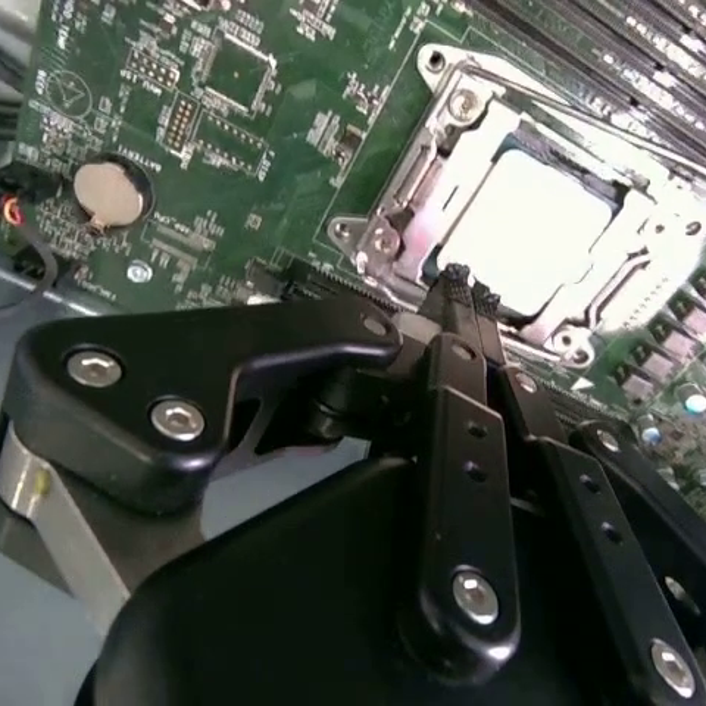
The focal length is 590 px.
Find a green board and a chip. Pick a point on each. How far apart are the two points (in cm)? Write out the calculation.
Green board: at (208, 133), depth ≈ 16.8 cm
Chip: at (531, 221), depth ≈ 17.2 cm
Difference in the image plane ≈ 9.7 cm
Depth difference = 17.2 - 16.8 = 0.4 cm
Total distance = sqrt(difference in the image plane^2 + depth difference^2) = sqrt(9.7^2 + 0.4^2) = 9.7 cm
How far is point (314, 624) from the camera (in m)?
0.060
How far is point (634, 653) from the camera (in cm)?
6.3
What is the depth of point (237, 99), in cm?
16.3
